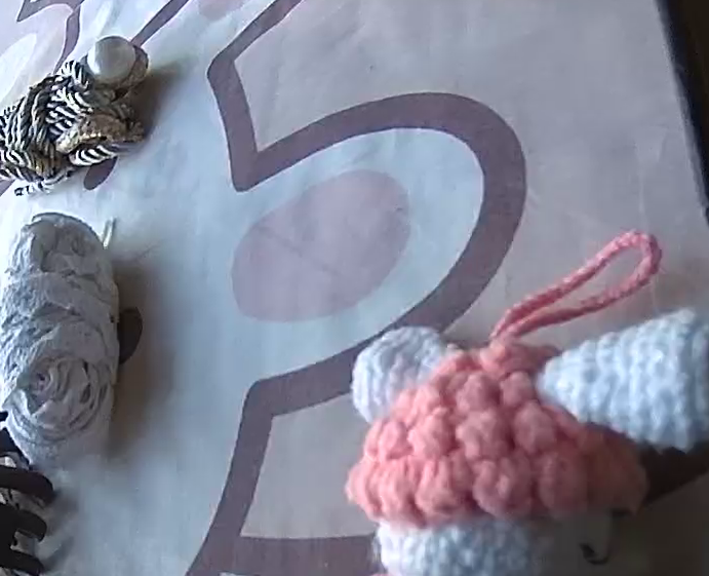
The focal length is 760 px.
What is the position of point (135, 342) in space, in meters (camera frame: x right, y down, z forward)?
(-0.075, 0.017, 0.255)

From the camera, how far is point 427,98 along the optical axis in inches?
8.31

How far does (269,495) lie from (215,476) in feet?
0.072

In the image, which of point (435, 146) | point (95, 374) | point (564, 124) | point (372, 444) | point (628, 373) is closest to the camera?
point (628, 373)

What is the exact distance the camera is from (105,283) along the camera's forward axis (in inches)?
9.70

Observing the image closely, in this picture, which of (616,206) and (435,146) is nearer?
(616,206)

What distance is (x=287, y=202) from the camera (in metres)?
0.229

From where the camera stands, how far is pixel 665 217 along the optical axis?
0.162m

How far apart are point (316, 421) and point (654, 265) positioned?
0.096 metres

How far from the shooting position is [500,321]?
17.7 cm

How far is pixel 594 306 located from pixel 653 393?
0.222 ft

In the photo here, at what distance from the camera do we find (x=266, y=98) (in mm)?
250

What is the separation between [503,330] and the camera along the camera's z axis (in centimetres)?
16.8

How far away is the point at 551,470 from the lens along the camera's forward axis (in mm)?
108

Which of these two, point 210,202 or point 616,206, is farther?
point 210,202

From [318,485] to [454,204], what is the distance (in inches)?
3.17

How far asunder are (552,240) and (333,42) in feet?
0.354

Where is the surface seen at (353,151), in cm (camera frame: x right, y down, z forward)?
(-0.1, -4.0, 22.0)

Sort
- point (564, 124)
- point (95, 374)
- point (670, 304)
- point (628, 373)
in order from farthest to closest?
point (95, 374) → point (564, 124) → point (670, 304) → point (628, 373)

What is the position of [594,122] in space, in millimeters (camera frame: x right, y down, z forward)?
(57, -42, 179)

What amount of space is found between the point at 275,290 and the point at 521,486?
127 mm

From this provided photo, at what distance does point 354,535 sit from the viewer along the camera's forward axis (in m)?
0.184

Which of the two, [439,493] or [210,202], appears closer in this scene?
[439,493]
